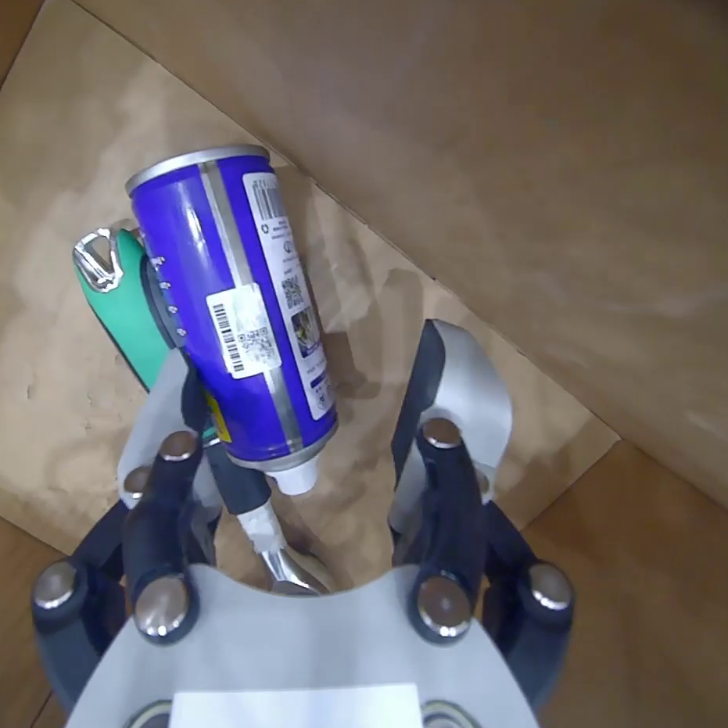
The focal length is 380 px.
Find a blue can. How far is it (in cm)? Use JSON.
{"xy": [209, 211], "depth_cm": 10.3}
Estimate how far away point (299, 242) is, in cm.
14.8
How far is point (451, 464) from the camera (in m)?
0.08
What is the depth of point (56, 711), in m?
0.14
